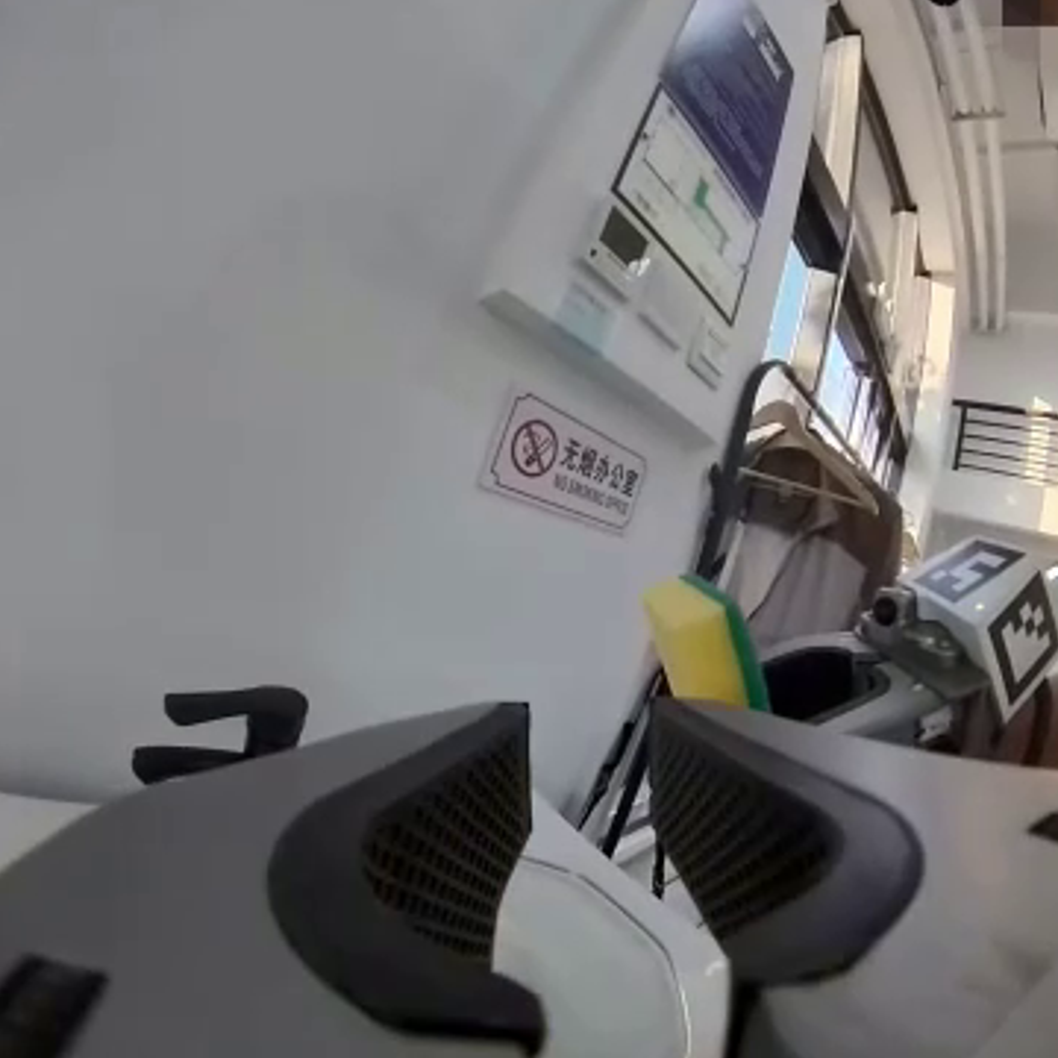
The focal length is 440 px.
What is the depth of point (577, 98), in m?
0.442
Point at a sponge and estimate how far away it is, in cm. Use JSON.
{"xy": [703, 639], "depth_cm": 17.8}
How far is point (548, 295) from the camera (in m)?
0.435
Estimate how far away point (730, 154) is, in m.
0.599
